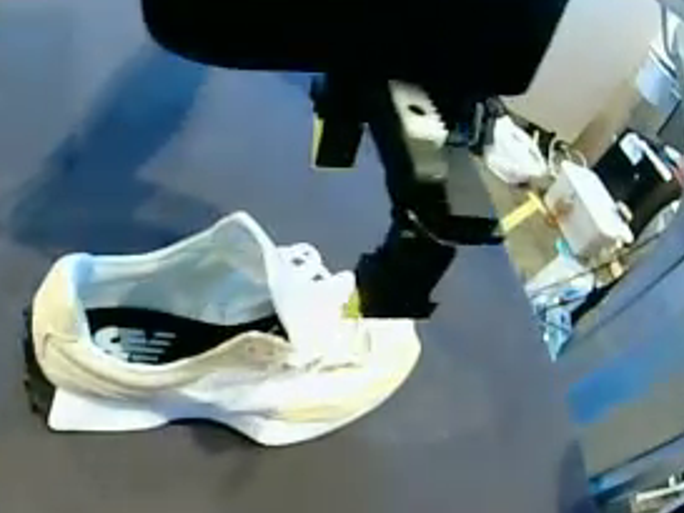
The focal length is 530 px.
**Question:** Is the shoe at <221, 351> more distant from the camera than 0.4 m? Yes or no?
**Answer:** no

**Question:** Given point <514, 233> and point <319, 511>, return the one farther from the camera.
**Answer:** point <514, 233>

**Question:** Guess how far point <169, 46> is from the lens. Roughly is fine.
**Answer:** about 0.13 m

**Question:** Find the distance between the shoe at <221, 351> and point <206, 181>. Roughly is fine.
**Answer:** about 0.27 m

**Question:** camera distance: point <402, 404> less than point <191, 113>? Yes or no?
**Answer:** yes

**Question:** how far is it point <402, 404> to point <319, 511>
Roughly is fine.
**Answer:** about 0.13 m

